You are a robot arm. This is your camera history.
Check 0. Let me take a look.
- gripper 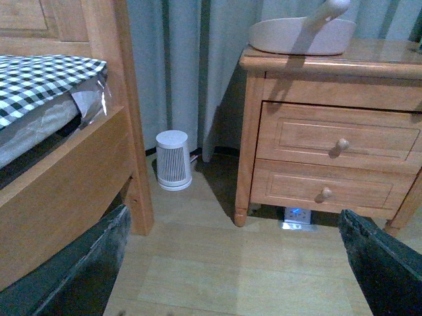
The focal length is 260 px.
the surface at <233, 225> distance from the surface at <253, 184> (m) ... 0.167
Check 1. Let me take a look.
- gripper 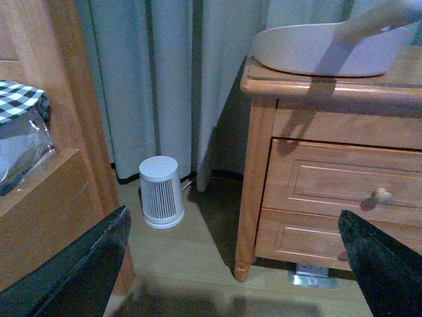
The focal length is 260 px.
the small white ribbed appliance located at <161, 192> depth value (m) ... 0.765
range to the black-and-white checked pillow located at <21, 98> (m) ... 0.332
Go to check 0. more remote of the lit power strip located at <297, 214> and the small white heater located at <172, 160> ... small white heater
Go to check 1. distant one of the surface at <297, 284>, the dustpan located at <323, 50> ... surface at <297, 284>
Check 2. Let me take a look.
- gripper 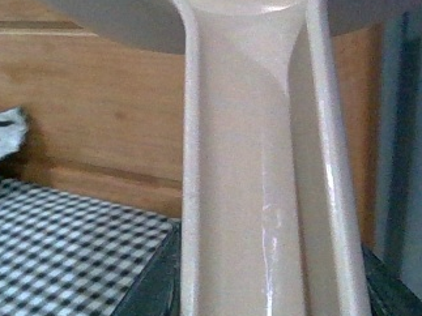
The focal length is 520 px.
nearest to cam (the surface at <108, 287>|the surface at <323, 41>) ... surface at <323, 41>
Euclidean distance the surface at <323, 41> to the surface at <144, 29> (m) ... 0.053
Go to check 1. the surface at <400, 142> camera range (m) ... 0.382
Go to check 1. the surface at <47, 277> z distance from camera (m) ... 0.066
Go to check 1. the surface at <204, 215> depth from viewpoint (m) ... 0.844
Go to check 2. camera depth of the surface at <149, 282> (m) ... 0.081
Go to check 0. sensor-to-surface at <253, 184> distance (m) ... 0.700
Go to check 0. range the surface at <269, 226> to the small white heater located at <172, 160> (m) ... 0.380
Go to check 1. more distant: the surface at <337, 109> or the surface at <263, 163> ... surface at <263, 163>
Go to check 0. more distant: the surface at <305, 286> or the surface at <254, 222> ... surface at <254, 222>
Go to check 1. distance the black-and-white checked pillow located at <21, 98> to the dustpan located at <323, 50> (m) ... 0.399
